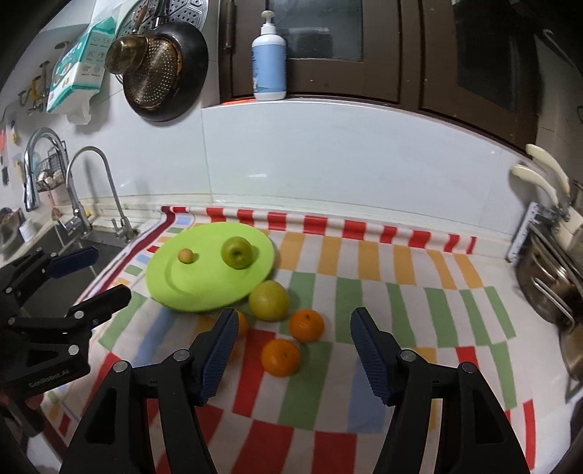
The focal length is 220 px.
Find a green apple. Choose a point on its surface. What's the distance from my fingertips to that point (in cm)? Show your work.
Where the fingertips would meet: at (297, 312), depth ≈ 12.9 cm
Green apple: at (235, 251), depth ≈ 32.5 cm
Forward = object depth - fingertip depth = 32.5 - 12.9 = 19.6 cm
Right of the fingertips ≈ -8.9 cm
Down from the fingertips ≈ -3.6 cm
Distance = √(forward² + right² + down²) = √(19.6² + (-8.9)² + (-3.6)²) = 21.8 cm
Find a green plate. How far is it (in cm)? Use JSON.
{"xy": [203, 285], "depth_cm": 31.6}
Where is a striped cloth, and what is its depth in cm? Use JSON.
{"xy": [319, 420], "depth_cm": 17.4}
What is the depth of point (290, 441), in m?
0.155
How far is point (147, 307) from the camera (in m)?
0.276
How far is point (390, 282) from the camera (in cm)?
33.0
